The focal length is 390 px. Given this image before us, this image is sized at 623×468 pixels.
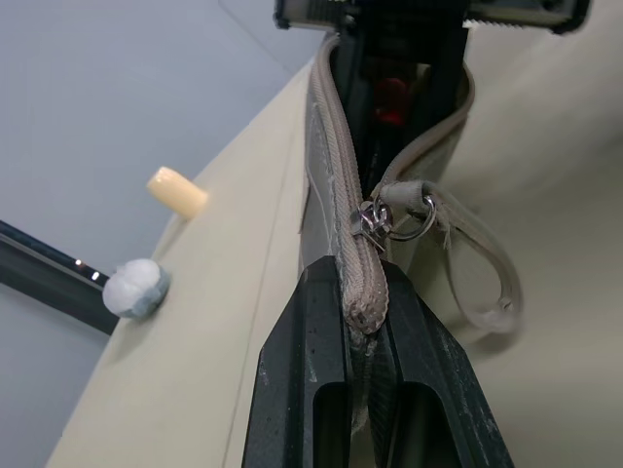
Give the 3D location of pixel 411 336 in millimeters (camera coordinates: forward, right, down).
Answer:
(65, 17, 17)

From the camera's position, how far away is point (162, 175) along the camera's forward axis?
61.8cm

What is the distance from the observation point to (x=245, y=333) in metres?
0.277

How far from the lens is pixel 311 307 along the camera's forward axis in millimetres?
70

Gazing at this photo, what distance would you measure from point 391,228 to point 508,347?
7.7cm

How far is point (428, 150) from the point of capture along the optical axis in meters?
0.111

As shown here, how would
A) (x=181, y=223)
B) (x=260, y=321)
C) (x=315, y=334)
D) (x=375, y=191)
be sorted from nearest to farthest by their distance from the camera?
(x=315, y=334) → (x=375, y=191) → (x=260, y=321) → (x=181, y=223)

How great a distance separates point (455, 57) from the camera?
12.4 centimetres

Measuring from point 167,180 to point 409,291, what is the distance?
608 millimetres

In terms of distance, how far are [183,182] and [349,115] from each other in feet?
1.820

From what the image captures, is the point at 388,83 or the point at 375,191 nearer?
the point at 375,191

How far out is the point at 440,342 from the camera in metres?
0.066

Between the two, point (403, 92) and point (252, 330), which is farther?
point (252, 330)

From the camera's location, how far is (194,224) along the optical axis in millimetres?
605

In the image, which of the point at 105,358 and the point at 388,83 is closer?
the point at 388,83

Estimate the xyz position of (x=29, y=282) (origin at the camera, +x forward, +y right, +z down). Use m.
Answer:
(0.752, -0.556, 0.095)

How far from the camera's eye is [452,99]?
124 mm

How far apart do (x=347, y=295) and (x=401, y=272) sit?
0.049 feet

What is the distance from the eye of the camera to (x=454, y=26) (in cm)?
12.9

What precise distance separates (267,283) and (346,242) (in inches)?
8.85

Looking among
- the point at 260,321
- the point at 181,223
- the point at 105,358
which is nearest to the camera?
the point at 260,321

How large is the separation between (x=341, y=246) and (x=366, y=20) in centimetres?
8.7

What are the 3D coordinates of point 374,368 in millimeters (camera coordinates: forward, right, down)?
(68, 11, 24)
